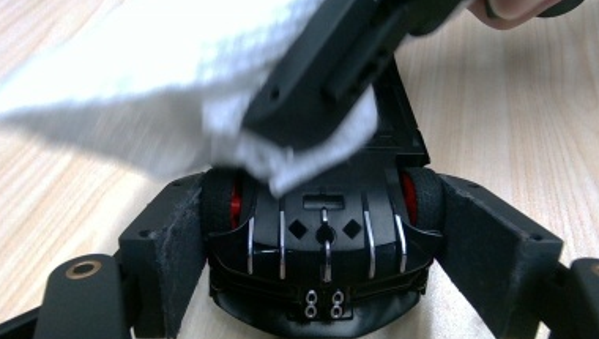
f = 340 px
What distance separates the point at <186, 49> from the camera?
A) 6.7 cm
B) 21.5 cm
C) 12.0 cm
A

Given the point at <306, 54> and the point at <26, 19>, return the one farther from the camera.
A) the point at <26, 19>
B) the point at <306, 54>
A

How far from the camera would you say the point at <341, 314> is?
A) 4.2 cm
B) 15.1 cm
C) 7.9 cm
C

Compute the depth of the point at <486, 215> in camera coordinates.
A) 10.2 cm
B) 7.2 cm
B

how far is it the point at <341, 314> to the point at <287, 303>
1.3 cm

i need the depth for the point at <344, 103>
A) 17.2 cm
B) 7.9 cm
B

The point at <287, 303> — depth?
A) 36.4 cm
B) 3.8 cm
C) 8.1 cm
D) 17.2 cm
C

